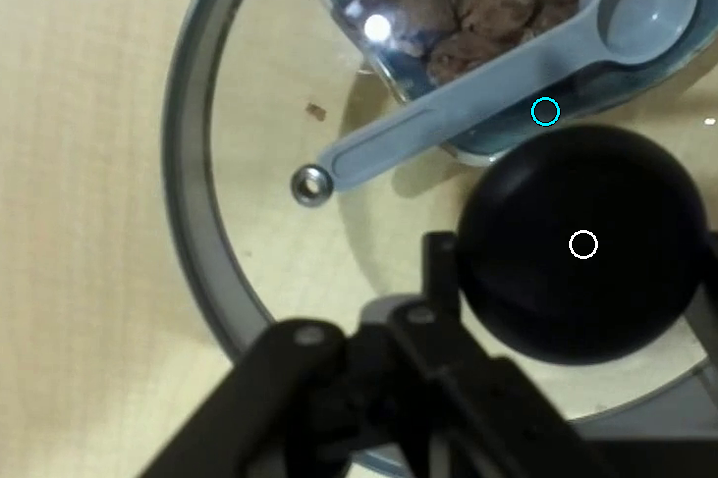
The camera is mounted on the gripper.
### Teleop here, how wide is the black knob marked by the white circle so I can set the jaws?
2 inches

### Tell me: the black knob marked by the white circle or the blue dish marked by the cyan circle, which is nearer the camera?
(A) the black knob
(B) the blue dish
(A)

